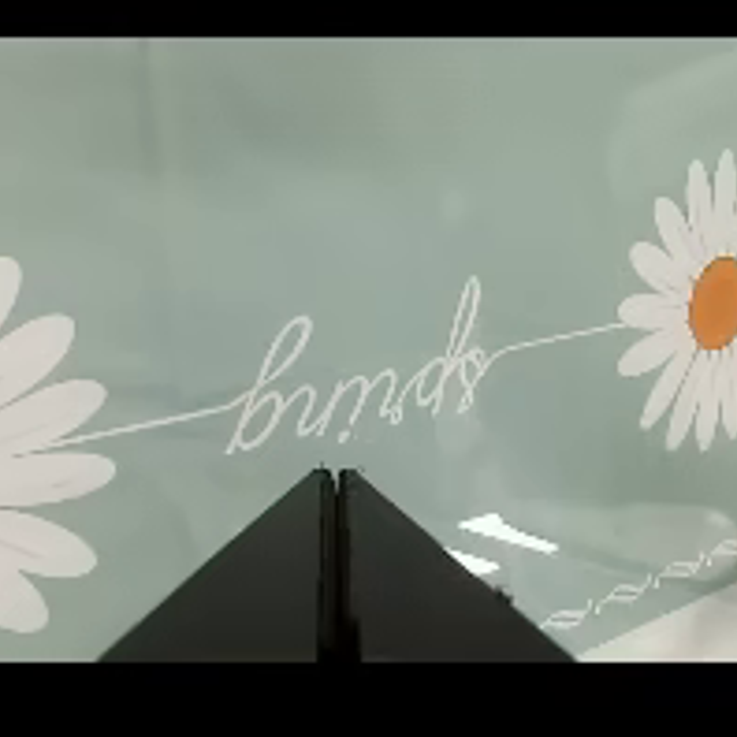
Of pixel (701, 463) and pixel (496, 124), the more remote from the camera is pixel (701, 463).
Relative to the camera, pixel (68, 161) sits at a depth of 21.3 centimetres.
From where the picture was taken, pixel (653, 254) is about 33.8 centimetres away.
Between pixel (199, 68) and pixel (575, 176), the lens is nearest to pixel (199, 68).
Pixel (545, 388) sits 32.0 centimetres from the camera.
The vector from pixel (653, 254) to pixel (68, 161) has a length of 21.8 centimetres.
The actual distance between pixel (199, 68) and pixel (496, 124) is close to 10.2 centimetres.
